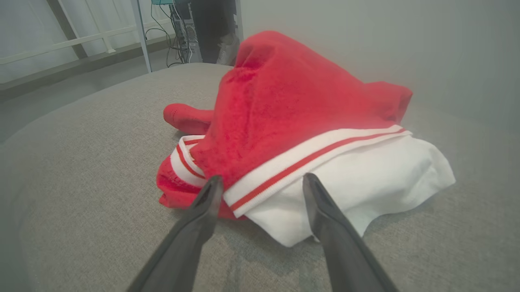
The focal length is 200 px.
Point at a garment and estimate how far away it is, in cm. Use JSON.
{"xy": [304, 121], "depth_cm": 12.7}
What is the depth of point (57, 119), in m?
0.348
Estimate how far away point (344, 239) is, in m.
0.068
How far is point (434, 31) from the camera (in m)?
0.453
